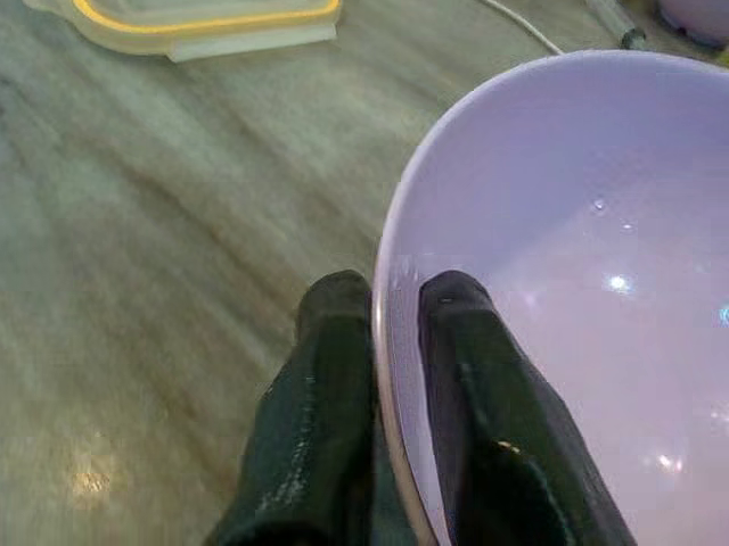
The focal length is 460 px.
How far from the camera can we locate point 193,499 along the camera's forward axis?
0.104m

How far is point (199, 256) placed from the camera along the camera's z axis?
14.2 cm

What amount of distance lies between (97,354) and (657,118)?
0.162 meters

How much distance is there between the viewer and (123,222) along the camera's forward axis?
0.475 feet

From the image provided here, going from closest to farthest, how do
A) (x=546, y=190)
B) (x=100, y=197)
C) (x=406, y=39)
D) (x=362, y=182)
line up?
(x=546, y=190) → (x=100, y=197) → (x=362, y=182) → (x=406, y=39)

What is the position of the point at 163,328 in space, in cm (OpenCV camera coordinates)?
(-5.5, 1.7, 12.7)

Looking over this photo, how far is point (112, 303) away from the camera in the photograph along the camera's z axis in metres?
0.129

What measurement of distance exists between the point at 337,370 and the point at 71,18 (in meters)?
0.204

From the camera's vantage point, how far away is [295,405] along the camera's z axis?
0.061 m

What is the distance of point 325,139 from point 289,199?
0.037 metres

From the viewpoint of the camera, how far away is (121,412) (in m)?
0.113

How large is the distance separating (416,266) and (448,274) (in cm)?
1.6

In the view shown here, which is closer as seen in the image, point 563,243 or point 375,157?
point 563,243

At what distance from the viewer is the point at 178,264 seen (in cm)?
13.9

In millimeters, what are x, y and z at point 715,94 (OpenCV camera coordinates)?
(91, -45, 119)

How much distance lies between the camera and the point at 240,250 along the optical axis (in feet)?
0.479

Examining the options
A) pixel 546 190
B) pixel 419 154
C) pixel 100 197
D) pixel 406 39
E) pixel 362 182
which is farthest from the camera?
pixel 406 39

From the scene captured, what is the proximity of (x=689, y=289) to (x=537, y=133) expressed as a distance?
6.7 centimetres

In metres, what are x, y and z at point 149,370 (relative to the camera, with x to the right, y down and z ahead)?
(-0.055, 0.027, 0.120)

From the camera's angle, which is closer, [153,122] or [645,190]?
[645,190]

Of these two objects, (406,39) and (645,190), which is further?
(406,39)

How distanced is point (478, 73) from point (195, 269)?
177 millimetres

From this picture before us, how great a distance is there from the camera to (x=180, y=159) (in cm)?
16.5
